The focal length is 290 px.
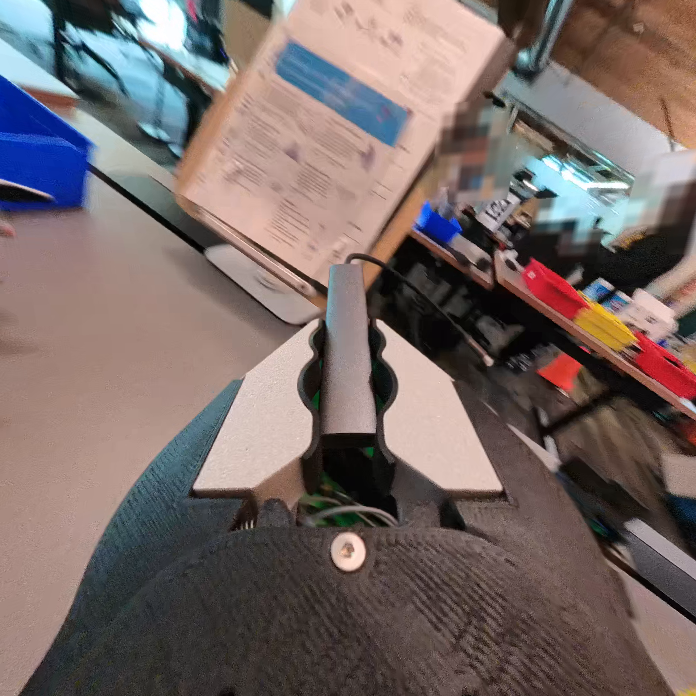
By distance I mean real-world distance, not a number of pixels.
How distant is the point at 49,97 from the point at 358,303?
0.992 metres

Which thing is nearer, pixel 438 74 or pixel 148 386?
pixel 148 386

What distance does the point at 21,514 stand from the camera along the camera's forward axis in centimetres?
22.2

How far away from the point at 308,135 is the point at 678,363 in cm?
238.1

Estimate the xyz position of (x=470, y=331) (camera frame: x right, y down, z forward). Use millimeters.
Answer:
(1039, -140, 2472)

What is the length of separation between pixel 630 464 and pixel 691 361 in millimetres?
1843

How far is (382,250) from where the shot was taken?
0.434 meters

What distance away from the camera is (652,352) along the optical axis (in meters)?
1.522

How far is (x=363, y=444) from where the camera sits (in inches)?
3.99

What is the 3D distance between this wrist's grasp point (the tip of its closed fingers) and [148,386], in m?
0.295

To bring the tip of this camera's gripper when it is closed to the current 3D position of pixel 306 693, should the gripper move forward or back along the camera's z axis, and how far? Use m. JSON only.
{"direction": "back", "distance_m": 0.116}

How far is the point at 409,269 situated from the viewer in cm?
203.5

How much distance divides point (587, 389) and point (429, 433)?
168.53 inches

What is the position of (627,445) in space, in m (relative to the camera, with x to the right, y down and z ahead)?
(2.676, 0.932, 2.797)

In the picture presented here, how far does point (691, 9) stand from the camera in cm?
309.8

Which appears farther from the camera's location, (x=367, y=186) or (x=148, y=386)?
(x=367, y=186)

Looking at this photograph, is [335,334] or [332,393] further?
[335,334]

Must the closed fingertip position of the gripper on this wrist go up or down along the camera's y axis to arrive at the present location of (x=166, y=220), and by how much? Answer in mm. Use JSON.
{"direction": "up", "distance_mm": 232}

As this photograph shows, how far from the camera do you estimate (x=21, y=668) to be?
0.179m

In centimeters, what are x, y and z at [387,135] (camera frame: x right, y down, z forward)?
(5.6, -30.2, 41.5)

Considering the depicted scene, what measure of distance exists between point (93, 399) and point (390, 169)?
461 mm

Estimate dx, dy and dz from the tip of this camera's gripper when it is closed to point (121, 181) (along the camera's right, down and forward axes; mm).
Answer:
(-448, -315, 426)

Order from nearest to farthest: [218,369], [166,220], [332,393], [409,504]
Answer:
[409,504] < [332,393] < [218,369] < [166,220]

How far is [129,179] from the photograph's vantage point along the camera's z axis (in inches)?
23.50

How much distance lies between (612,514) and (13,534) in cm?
78.1

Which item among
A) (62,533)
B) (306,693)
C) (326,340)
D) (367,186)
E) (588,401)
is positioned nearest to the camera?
(306,693)

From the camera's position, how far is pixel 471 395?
88mm
